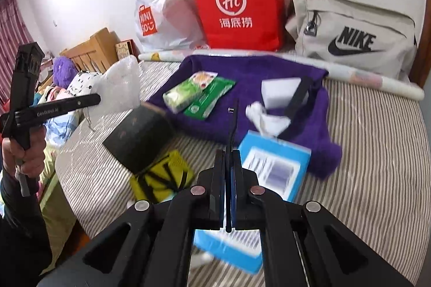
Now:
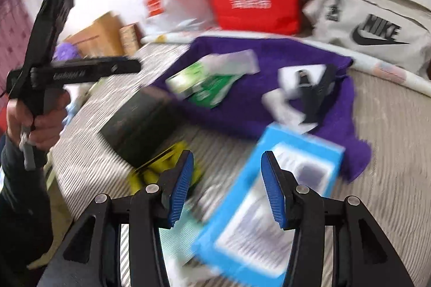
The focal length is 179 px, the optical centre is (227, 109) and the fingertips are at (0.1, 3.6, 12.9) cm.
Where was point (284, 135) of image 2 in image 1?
[260, 140]
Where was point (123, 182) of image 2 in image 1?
[125, 187]
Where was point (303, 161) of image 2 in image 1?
[273, 161]
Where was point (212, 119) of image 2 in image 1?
[202, 128]
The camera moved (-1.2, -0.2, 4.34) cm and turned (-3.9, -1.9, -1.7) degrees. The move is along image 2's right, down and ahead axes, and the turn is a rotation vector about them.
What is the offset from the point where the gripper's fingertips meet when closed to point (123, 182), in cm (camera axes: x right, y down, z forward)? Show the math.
In image 1: (125, 187)
Lens distortion: too large to triangulate
Depth by eye ≈ 23.7 cm
Right of the camera ≈ -16.9 cm
Down from the camera ≈ 11.9 cm
From the fingertips = (right, down, depth) − fingertips = (-16.9, 11.9, 23.7) − (0.1, 3.6, 12.9) = (-17.0, 8.3, 10.8) cm
Between the fingers? no
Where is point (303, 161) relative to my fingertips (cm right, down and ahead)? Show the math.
In image 1: (273, 161)
Lens distortion: too large to triangulate
Depth by eye ≈ 15.5 cm
Right of the camera ≈ 7.3 cm
Down from the camera ≈ 4.9 cm
From the fingertips = (right, down, depth) − fingertips = (7.3, 4.9, 15.5) − (0.1, 3.6, 12.9) = (7.2, 1.3, 2.6) cm
Between the fingers? no
